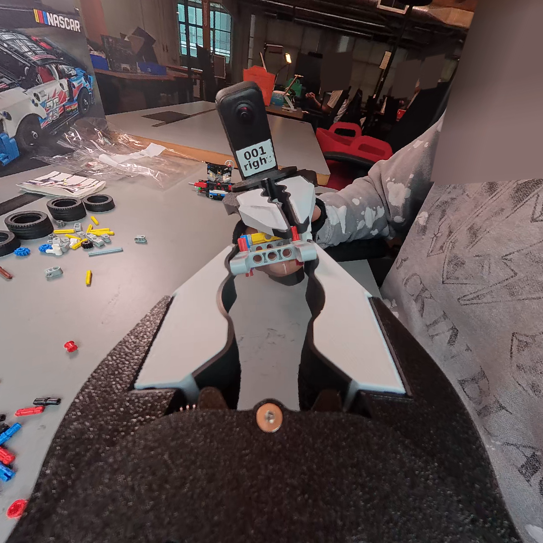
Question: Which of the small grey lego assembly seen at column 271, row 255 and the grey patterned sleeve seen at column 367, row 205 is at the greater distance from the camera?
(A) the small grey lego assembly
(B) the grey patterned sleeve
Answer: (B)

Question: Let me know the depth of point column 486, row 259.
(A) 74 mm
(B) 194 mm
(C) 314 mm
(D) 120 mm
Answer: (B)

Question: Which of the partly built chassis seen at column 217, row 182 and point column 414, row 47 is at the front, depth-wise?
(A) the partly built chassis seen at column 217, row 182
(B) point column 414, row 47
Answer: (A)

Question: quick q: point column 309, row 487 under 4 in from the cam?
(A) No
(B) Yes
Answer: (B)

